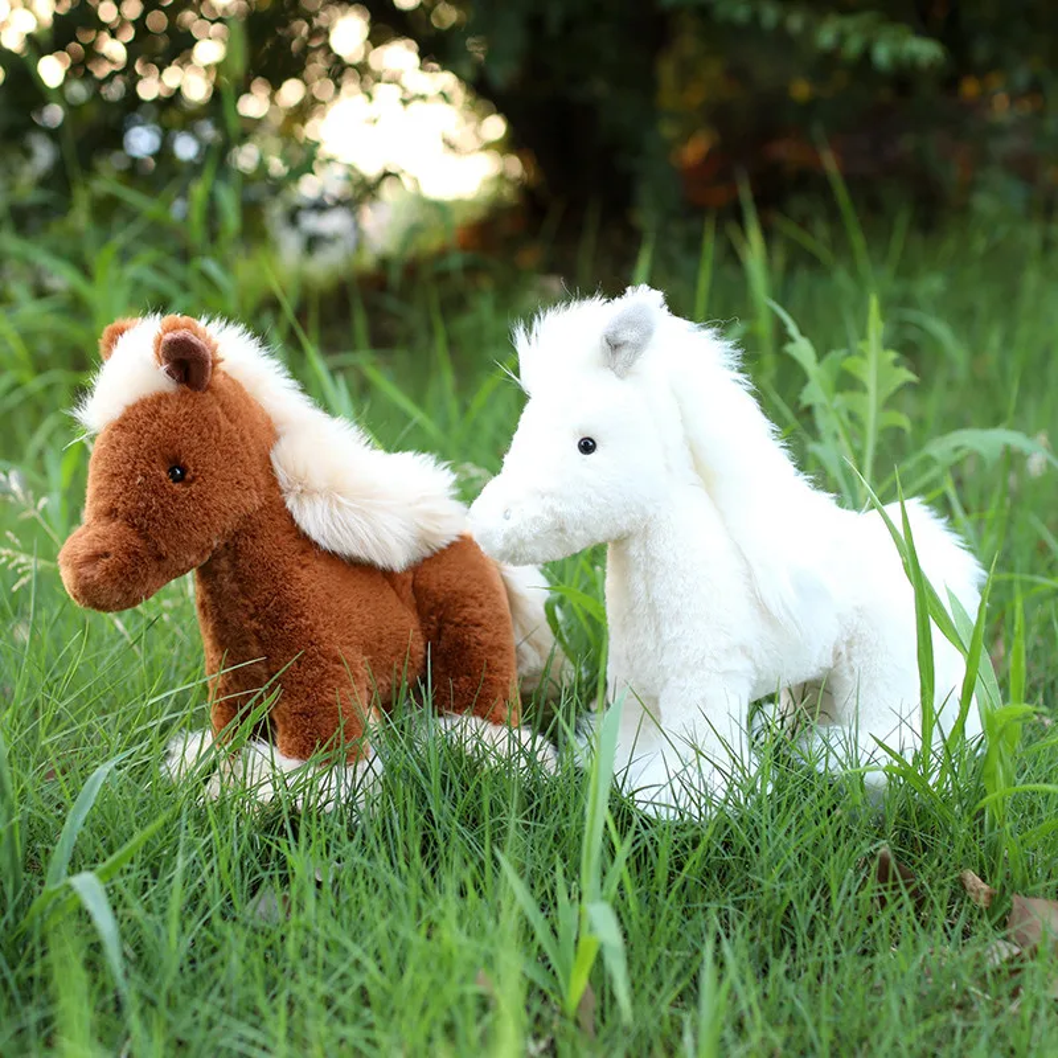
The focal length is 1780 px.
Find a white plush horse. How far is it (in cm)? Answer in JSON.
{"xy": [709, 549], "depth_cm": 96.4}
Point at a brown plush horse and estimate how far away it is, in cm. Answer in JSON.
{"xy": [288, 542], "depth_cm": 98.8}
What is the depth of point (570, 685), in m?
1.114
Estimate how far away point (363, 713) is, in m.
0.989
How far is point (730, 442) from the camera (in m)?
0.965
